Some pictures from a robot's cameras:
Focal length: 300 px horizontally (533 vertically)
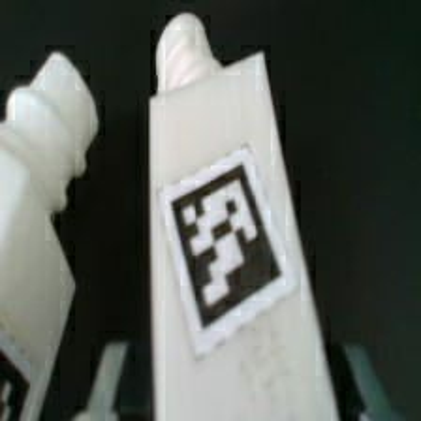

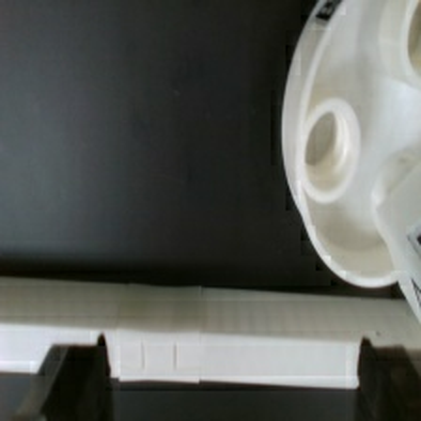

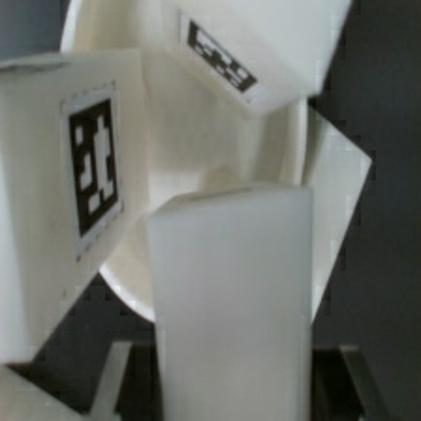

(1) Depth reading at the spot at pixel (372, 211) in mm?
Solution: about 158 mm
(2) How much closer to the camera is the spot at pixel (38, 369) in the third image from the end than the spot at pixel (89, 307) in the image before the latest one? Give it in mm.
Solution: 107 mm
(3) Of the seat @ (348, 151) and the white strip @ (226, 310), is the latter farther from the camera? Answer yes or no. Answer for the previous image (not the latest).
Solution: yes
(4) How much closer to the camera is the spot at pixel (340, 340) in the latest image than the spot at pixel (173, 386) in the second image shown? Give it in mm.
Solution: 54 mm
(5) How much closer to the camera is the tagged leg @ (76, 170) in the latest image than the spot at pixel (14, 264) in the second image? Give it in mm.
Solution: 119 mm
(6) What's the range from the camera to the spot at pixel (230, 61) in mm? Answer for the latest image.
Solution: about 78 mm
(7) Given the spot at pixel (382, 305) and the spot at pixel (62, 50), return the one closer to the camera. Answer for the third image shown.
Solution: the spot at pixel (62, 50)
